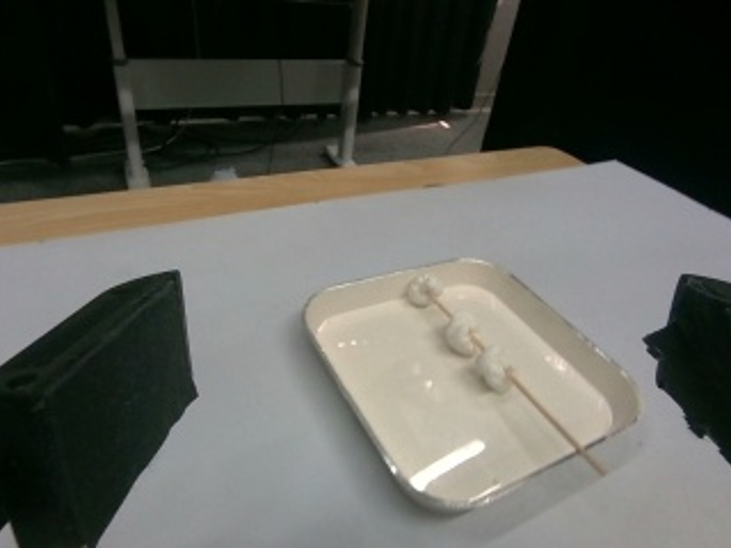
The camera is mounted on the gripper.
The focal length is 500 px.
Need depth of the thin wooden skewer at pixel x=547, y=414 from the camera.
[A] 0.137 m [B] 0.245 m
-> [B]
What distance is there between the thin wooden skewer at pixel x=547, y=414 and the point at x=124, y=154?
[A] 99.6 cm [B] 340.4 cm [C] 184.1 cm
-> [C]
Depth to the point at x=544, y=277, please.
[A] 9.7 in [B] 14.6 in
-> [B]
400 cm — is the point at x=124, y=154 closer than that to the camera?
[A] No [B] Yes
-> [B]
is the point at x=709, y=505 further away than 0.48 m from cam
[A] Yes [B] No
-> [B]
